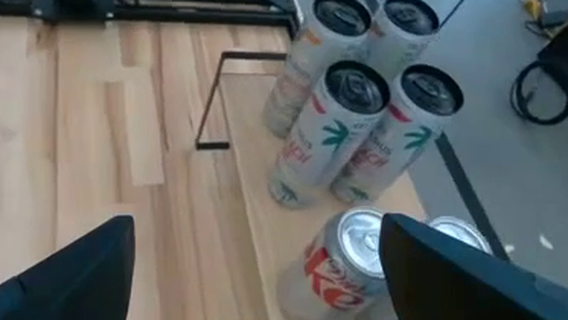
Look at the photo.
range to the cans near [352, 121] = 388 millimeters
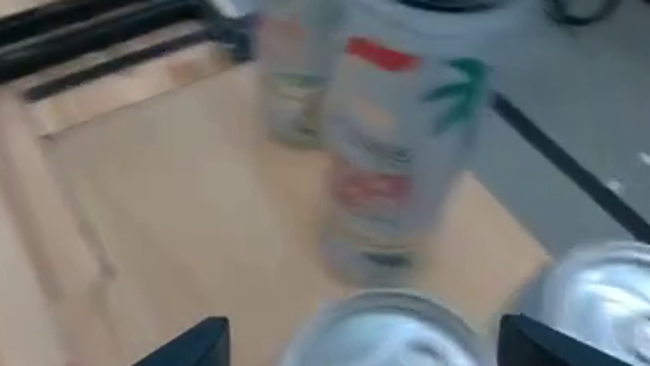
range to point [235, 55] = 580 millimeters
